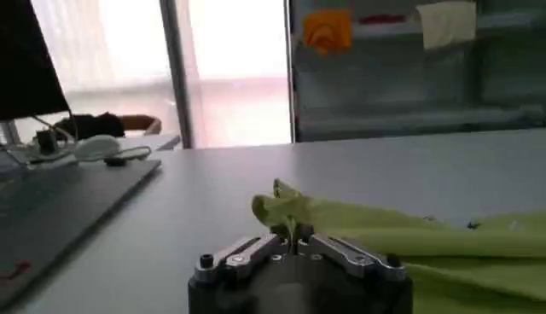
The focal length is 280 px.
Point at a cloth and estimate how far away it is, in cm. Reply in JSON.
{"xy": [448, 18], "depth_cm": 104.0}
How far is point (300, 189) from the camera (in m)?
0.392
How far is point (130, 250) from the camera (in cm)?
27.8
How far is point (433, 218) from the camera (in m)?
0.294
